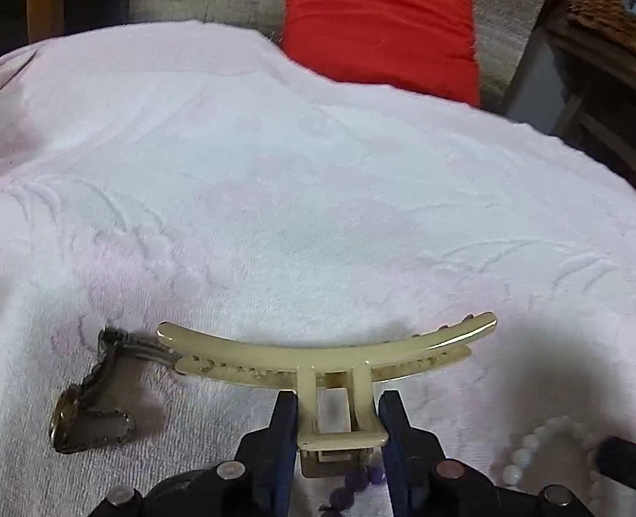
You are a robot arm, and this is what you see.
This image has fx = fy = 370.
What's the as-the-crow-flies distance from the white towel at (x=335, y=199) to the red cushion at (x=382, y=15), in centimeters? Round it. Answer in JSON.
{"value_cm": 54}
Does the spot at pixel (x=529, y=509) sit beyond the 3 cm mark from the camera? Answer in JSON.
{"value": true}
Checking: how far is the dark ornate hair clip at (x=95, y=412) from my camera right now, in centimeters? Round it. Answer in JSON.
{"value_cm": 12}
